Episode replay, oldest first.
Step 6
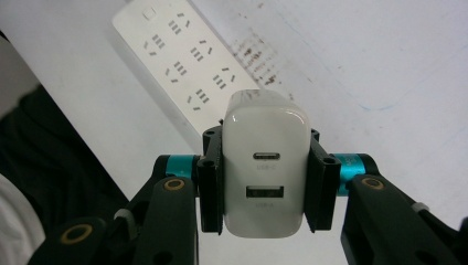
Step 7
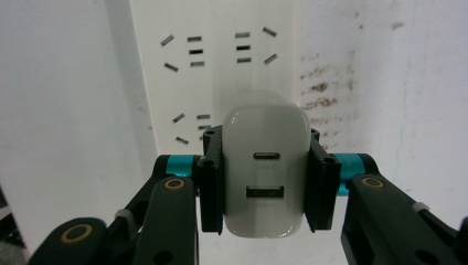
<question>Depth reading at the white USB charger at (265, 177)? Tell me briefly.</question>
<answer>0.088 metres or so.</answer>
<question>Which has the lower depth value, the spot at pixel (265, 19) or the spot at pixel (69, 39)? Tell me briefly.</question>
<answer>Should be the spot at pixel (265, 19).</answer>
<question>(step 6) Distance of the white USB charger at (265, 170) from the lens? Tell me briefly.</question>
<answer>0.089 metres or so.</answer>
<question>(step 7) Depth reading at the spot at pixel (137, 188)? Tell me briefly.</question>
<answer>Looks like 0.183 metres.</answer>
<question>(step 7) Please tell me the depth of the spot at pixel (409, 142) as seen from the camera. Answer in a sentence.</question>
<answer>It's 0.176 metres away.</answer>
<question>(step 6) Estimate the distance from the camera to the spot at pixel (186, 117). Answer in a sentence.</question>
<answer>The depth is 0.276 metres.</answer>
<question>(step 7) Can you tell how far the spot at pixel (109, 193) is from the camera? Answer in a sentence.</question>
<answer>The camera is 0.184 metres from the spot at pixel (109, 193).</answer>
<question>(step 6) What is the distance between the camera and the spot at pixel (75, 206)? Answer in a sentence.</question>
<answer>It's roughly 0.472 metres from the lens.</answer>
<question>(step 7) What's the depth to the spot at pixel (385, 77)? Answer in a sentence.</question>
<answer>It's about 0.161 metres away.</answer>
